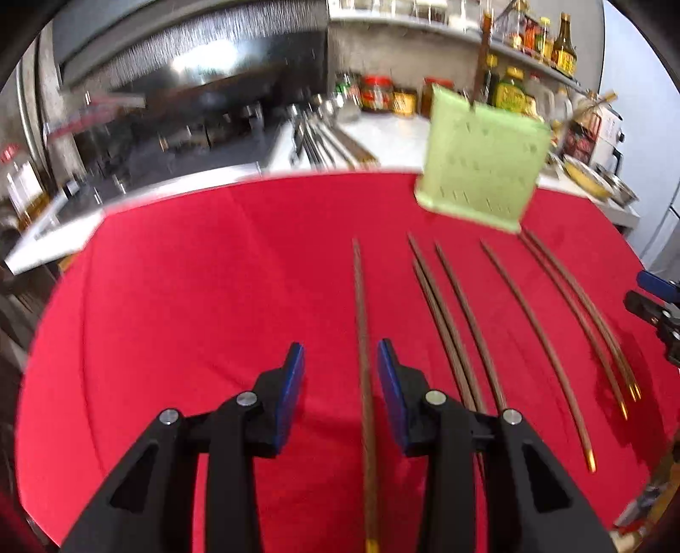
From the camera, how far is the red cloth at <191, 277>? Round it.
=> 22 cm
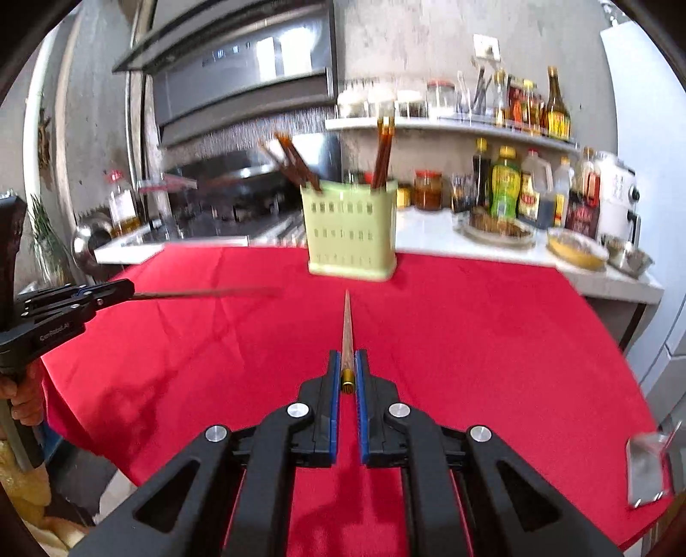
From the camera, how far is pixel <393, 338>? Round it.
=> 28 cm
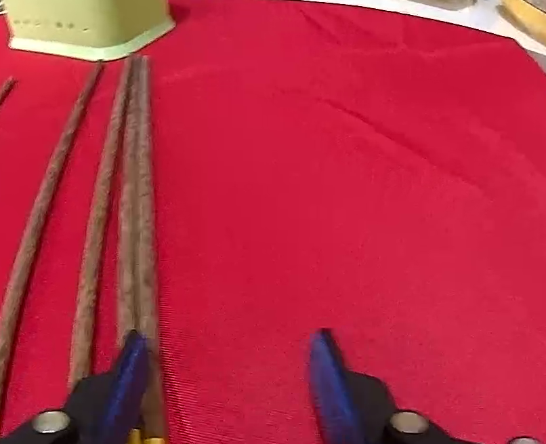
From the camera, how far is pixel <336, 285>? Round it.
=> 16 cm
